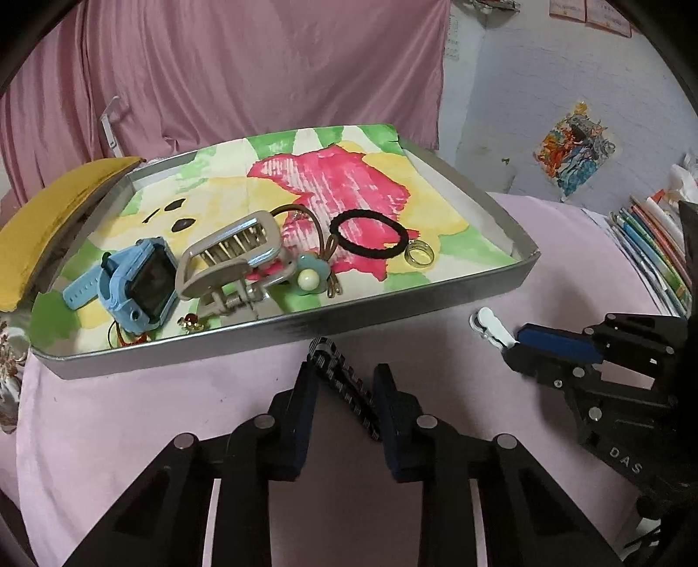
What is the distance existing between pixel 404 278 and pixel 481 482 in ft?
0.412

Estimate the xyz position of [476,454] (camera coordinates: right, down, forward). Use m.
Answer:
(0.039, 0.045, 0.064)

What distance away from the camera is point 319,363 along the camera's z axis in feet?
0.387

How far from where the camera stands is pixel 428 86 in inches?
35.42

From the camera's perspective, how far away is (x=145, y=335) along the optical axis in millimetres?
122

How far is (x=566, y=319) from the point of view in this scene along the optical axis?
16.1cm

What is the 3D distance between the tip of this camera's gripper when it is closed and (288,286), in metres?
0.058

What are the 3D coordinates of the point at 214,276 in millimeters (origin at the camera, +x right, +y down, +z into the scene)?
(-53, -11, 101)

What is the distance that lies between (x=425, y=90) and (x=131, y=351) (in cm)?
139.8

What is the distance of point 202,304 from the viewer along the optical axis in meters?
0.134

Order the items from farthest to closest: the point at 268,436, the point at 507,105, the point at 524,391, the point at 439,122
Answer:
the point at 439,122 > the point at 507,105 > the point at 524,391 > the point at 268,436

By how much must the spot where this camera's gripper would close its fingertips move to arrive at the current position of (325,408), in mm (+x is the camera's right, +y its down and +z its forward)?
(-8, 13, -14)

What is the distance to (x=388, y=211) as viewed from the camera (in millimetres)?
215

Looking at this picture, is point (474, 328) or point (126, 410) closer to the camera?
point (126, 410)

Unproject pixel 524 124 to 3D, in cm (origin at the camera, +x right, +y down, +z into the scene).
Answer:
(75.7, -76.0, 74.8)

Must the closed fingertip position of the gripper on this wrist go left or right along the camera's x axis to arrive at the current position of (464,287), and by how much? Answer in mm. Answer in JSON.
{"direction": "right", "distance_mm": 65}

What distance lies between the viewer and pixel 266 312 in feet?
0.406

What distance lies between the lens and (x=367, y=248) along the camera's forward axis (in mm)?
173

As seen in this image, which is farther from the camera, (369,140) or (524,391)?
(369,140)

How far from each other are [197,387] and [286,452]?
0.075 meters

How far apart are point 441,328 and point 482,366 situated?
0.033 metres

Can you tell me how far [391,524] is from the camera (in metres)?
0.085

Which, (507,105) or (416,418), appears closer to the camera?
(416,418)

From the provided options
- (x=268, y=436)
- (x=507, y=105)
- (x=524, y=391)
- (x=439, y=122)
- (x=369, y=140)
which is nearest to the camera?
(x=268, y=436)

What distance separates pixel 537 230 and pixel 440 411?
247 mm

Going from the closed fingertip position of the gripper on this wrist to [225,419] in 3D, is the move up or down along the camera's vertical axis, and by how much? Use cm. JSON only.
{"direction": "down", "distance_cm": 1.9}

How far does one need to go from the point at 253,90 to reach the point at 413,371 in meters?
1.211
